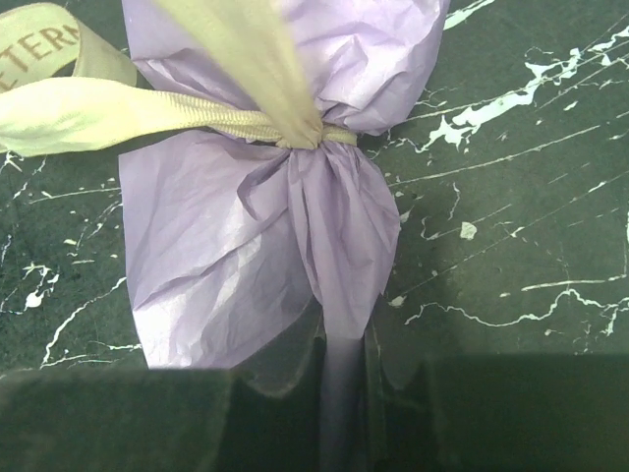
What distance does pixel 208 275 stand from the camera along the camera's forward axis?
0.425ft

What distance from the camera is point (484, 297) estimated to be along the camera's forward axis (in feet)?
0.488

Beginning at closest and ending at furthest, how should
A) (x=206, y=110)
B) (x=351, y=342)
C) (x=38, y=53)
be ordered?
(x=351, y=342) → (x=206, y=110) → (x=38, y=53)

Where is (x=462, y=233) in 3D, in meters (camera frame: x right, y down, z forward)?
(0.054, -0.001, 0.150)

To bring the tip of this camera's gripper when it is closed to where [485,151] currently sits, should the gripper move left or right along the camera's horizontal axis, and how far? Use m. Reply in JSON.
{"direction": "right", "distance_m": 0.055}

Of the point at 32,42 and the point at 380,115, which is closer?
the point at 380,115

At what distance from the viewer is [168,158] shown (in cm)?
14.4

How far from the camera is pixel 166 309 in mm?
133

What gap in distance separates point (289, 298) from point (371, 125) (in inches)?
2.31

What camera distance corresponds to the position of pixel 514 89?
146 mm

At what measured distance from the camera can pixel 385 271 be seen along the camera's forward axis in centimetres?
12.4

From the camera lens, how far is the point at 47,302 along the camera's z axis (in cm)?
18.0

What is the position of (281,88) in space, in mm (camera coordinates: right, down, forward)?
(-9, -40, 119)

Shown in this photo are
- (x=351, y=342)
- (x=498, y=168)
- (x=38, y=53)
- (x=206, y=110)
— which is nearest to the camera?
(x=351, y=342)

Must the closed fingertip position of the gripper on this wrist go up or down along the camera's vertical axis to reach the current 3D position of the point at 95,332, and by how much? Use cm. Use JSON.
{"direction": "down", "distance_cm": 1.9}

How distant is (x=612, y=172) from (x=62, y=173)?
20.8cm

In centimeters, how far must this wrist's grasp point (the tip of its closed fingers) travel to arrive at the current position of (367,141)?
5.6

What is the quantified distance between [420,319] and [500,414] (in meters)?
0.127

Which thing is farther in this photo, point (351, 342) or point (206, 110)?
point (206, 110)

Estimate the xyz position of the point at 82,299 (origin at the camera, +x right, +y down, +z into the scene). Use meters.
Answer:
(-0.092, 0.025, 0.178)

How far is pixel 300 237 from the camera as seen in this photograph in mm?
120

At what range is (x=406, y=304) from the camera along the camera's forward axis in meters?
0.154

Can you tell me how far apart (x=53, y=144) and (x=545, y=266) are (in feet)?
0.535

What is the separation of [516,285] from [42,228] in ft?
0.608

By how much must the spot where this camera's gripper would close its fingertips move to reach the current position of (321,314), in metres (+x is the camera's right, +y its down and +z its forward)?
(-0.004, 0.001, -0.038)

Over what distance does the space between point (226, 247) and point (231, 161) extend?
26 mm

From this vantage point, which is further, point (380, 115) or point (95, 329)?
point (95, 329)
